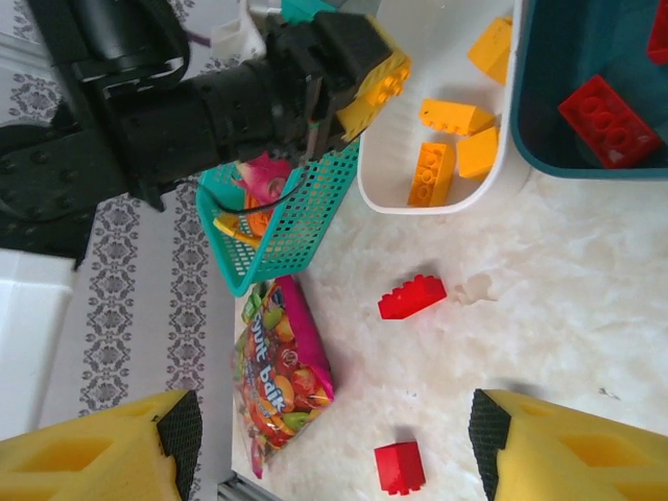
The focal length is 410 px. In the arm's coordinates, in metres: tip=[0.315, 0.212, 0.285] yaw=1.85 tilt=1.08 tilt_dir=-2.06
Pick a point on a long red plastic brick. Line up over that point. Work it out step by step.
Long red plastic brick: pixel (620, 140)
Spot straight below the gripper: right of the image
Gap right in the image ≈ -0.007 m
Gap up in the image ≈ 0.146 m
Image right, in the arm's axes = (cos(yaw), sin(yaw)) = (cos(1.85), sin(1.85)) = (-0.276, 0.961)
Image up, in the arm's axes = (-sin(yaw), cos(yaw)) = (-0.961, -0.276)
Move = gap right × image right + gap up × image up = -0.007 × (-0.276, 0.961) + 0.146 × (-0.961, -0.276) = (-0.138, -0.047) m
Goal = tip + move = (0.315, 0.212) + (-0.138, -0.047) = (0.177, 0.165) m
Distance to move = √((-0.138)² + (-0.047)²) = 0.146 m
Lined up before the move (within 0.02 m)? 0.146 ≥ 0.02, so no
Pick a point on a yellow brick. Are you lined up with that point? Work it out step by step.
Yellow brick: pixel (476, 150)
Spot straight below the gripper: right of the image
Gap right in the image ≈ -0.107 m
Gap up in the image ≈ 0.172 m
Image right, in the arm's axes = (cos(yaw), sin(yaw)) = (cos(1.85), sin(1.85)) = (-0.276, 0.961)
Image up, in the arm's axes = (-sin(yaw), cos(yaw)) = (-0.961, -0.276)
Move = gap right × image right + gap up × image up = -0.107 × (-0.276, 0.961) + 0.172 × (-0.961, -0.276) = (-0.136, -0.150) m
Goal = tip + move = (0.315, 0.212) + (-0.136, -0.150) = (0.179, 0.062) m
Distance to move = √((-0.136)² + (-0.150)²) = 0.202 m
Lined up (within 0.02 m)? 0.202 ≥ 0.02, so no
